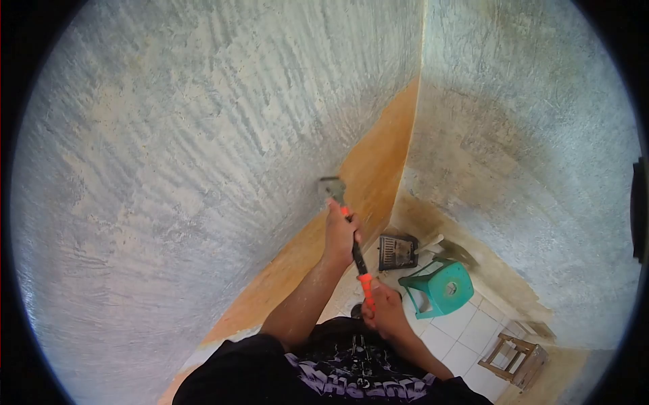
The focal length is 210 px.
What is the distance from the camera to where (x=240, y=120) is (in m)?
0.195

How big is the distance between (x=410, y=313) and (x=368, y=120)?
1.376 meters

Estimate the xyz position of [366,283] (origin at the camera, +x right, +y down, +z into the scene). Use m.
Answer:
(0.071, 0.139, 0.375)

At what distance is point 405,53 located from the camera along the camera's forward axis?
0.337m

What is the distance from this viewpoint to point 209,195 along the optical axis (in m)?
0.222

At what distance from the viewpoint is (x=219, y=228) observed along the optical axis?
268 mm

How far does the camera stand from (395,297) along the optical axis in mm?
359

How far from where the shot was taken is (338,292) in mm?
1452

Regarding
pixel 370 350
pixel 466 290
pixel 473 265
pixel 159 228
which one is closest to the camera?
pixel 159 228

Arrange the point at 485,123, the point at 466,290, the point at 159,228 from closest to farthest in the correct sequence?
the point at 159,228 < the point at 485,123 < the point at 466,290

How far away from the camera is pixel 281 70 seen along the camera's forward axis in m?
0.189

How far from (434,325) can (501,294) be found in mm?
551

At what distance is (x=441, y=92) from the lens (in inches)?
17.30

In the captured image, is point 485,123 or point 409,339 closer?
point 409,339

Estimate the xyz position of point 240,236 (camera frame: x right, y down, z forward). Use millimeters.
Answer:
(-145, 42, 315)

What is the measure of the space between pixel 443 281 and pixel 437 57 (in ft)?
3.240

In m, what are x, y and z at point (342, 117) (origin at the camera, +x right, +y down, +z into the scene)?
(0.022, -0.161, 0.335)

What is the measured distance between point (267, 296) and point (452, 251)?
1.069 meters

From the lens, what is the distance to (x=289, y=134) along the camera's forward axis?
26.8 cm

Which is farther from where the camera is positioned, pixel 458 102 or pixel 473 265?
pixel 473 265

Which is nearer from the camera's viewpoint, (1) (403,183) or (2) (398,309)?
(2) (398,309)

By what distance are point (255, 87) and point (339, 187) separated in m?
0.283

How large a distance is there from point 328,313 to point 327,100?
1.502 m
